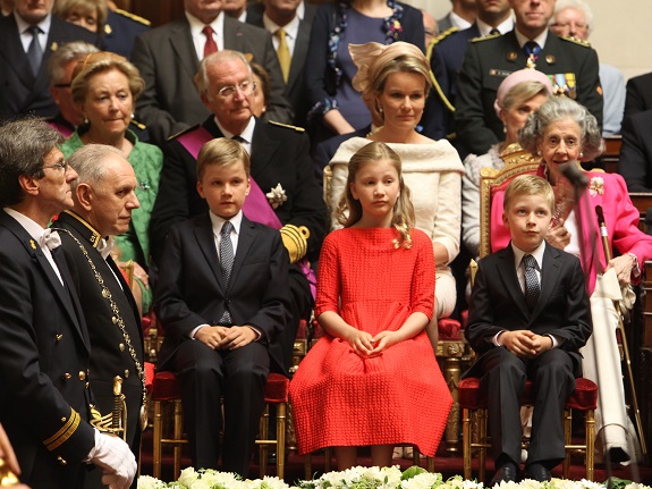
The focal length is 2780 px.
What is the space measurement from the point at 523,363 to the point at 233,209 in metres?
1.36

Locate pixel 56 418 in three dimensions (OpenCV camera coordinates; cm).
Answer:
(-68, 44, 705)

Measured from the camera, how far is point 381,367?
1036 centimetres

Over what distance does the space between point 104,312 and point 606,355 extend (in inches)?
156

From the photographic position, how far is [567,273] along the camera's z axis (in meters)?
11.0

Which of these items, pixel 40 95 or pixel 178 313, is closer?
pixel 178 313

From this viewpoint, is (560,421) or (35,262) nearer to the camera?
(35,262)

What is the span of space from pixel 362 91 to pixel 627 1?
631cm

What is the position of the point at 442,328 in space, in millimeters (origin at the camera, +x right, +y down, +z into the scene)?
(494, 355, 11758)

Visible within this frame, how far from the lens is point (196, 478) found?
376 inches

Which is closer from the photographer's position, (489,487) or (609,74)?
(489,487)

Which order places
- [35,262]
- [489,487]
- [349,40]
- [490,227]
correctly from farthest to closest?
[349,40] > [490,227] > [489,487] > [35,262]

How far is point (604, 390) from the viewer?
11208 mm

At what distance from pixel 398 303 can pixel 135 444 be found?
8.61 ft

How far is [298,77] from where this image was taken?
49.4ft

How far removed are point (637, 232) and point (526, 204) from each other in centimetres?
126

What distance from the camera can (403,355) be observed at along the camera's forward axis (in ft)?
34.4

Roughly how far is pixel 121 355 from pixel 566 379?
2.75 meters

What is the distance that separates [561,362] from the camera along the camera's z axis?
34.0 feet

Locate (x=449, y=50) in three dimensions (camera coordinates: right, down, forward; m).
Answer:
(0.67, -1.05, 15.04)

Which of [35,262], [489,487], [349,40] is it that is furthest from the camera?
[349,40]

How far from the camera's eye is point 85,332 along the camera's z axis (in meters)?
7.52

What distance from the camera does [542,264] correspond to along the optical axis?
11018 mm
